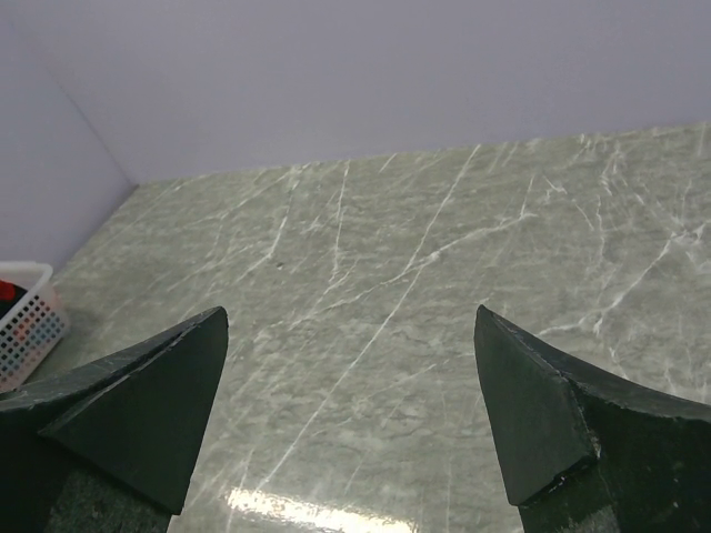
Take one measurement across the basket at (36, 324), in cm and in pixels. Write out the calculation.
True size ~ 15.6 cm
Opposite edges: (34, 263), (34, 368)
Size in pixels = 368 - 263 = 105 px
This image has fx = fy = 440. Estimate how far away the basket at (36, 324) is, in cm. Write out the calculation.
Depth = focal length * true size / size in pixels = 440 * 15.6 / 105 = 65.4 cm
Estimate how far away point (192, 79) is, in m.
0.806
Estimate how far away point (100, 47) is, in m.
0.807
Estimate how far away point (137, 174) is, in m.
1.032
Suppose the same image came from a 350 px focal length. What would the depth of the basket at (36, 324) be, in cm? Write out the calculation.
Depth = focal length * true size / size in pixels = 350 * 15.6 / 105 = 52.0 cm
